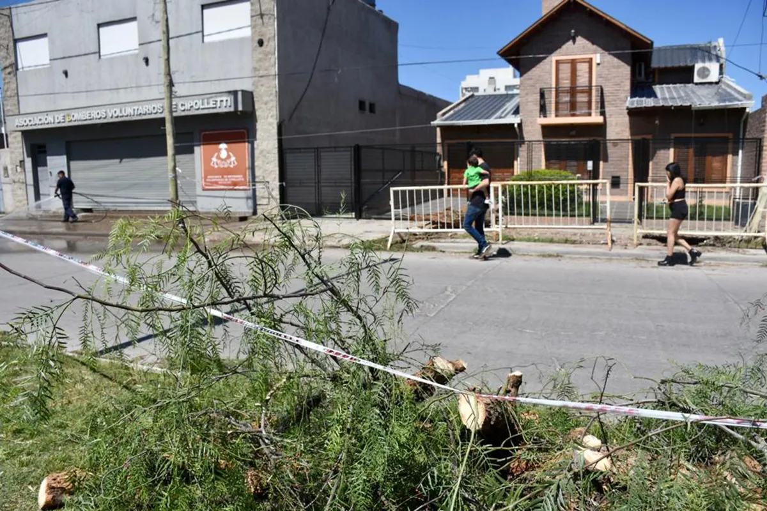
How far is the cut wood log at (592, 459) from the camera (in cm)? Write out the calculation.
Opposite edges: (573, 457), (612, 462)
True size ≈ 16.5 cm
Size in the image = √((612 - 573)² + (462 - 457)²) = 39 px
Focal length ≈ 650 px
Distance from the camera = focal length × true size / size in the image = 650 × 16.5 / 39 = 275.0 cm
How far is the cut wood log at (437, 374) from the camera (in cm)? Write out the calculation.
Opposite edges: (414, 397), (463, 361)
True size ≈ 31.4 cm
Size in the image = √((463 - 414)² + (397 - 361)²) = 61 px
Distance from the camera = focal length × true size / size in the image = 650 × 31.4 / 61 = 334.6 cm
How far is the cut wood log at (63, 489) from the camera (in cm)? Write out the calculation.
Opposite edges: (69, 470), (42, 510)
True size ≈ 24.1 cm
Size in the image = √((69 - 42)² + (510 - 470)²) = 48 px
Distance from the camera = focal length × true size / size in the image = 650 × 24.1 / 48 = 326.4 cm
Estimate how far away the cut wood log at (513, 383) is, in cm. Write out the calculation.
Opposite edges: (516, 370), (510, 396)
True size ≈ 14.1 cm
Size in the image = √((516 - 510)² + (396 - 370)²) = 27 px
Distance from the camera = focal length × true size / size in the image = 650 × 14.1 / 27 = 339.4 cm
